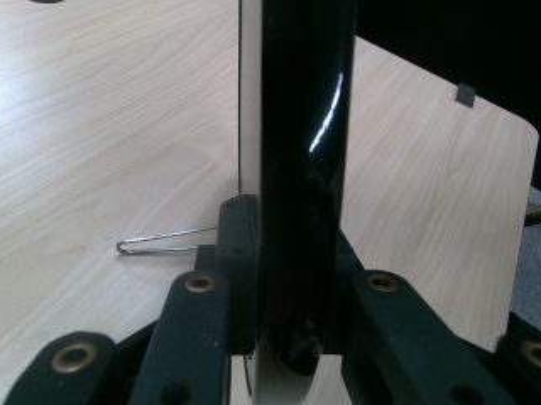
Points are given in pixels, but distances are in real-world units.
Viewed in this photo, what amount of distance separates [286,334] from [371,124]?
0.322 meters

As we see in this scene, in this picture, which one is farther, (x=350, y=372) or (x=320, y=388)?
(x=320, y=388)

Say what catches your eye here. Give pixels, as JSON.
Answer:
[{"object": "thin bent wire", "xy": [159, 243]}]

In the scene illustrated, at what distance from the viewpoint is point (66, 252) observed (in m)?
0.202

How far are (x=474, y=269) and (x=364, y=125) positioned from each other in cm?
15.7

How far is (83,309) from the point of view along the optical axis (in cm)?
18.6

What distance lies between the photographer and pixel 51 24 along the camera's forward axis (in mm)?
337

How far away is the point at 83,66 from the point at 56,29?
0.067 m

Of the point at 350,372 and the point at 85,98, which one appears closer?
the point at 350,372

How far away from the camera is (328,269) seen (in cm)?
7.0

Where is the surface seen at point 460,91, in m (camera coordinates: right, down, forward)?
(0.223, -0.131, 0.454)

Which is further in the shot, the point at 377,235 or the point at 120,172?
the point at 377,235

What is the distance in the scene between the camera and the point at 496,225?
1.039 feet

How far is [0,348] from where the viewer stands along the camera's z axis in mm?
164

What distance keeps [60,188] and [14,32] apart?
197 mm

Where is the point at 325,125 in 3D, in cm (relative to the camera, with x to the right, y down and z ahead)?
(0.9, -1.3, 6.1)

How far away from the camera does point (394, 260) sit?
0.264m

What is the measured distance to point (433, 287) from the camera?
0.849 feet
